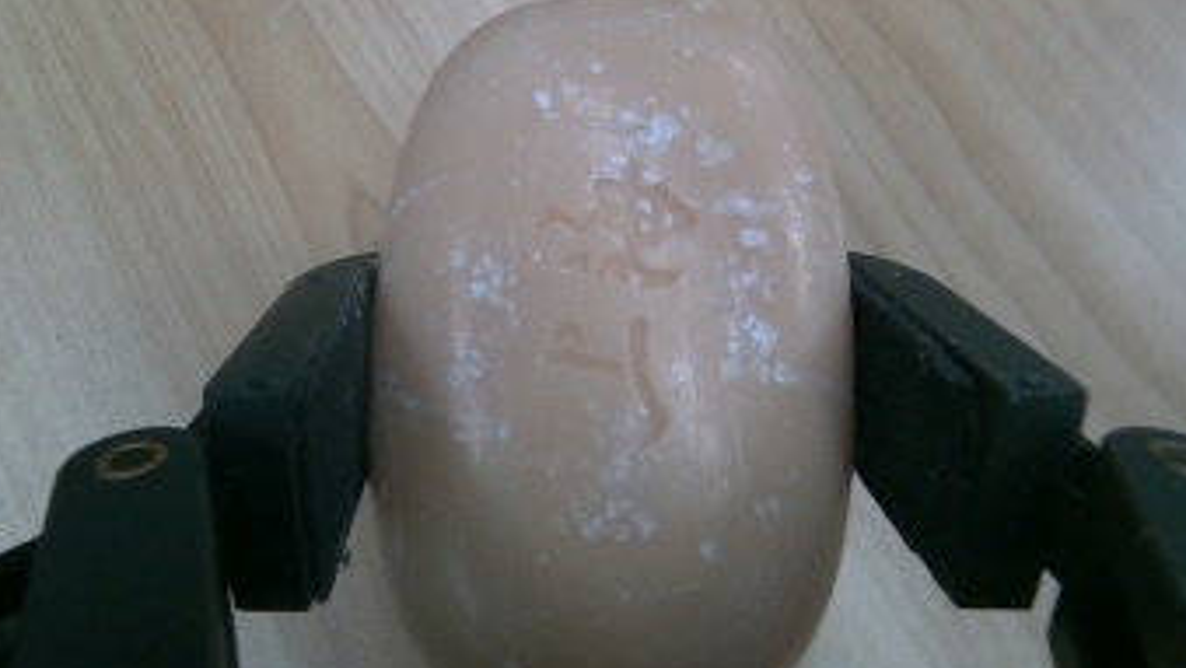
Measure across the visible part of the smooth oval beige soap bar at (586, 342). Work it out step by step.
True size ≈ 4.8 cm
Endpoints: (376, 342), (848, 342)
Apparent size = 848 - 376 = 472 px
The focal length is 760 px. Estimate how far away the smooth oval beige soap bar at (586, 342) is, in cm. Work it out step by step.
Distance from the camera = focal length * true size / apparent size = 760 * 4.8 / 472 = 7.7 cm
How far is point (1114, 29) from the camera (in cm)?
16.3
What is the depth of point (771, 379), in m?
0.072
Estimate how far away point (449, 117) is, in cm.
8.1
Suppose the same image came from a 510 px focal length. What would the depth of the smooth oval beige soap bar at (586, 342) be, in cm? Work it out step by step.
Distance from the camera = focal length * true size / apparent size = 510 * 4.8 / 472 = 5.2 cm
